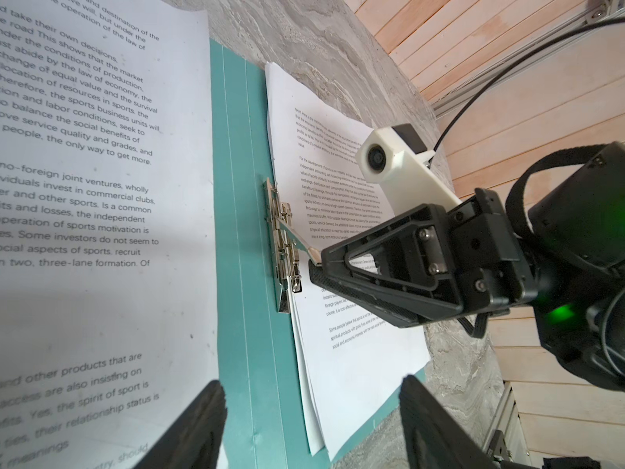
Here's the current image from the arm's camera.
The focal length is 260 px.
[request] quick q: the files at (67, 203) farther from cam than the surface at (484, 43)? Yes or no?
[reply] No
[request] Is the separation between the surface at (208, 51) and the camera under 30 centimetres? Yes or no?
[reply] Yes
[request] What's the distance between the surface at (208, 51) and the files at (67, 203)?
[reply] 14.9 centimetres
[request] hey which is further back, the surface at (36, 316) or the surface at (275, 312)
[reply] The surface at (275, 312)
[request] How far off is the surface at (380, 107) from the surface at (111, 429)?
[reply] 48.8 centimetres
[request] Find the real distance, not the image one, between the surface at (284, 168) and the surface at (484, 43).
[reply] 70.0 centimetres
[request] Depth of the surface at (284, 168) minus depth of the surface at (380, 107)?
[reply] -22.4 centimetres
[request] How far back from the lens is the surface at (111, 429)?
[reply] 11.2 centimetres
